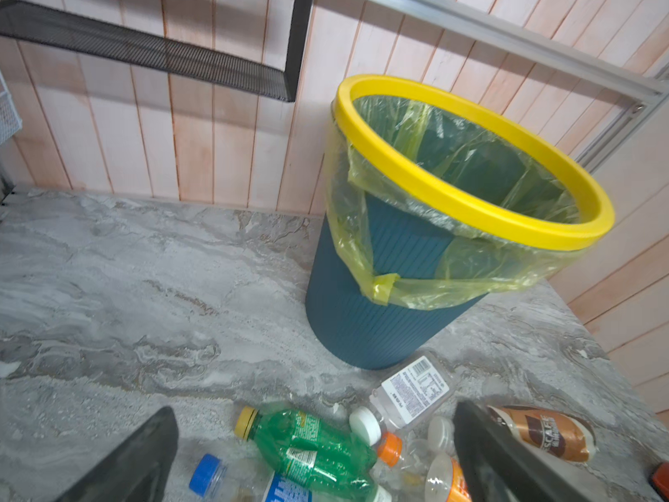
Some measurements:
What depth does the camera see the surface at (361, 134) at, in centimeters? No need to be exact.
22 centimeters

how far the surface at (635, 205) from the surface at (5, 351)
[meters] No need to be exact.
1.11 meters

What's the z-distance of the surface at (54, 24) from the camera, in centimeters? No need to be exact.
30 centimeters

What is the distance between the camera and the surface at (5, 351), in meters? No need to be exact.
0.30 meters

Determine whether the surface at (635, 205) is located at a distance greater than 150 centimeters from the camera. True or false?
False

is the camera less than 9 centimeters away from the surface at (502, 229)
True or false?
False

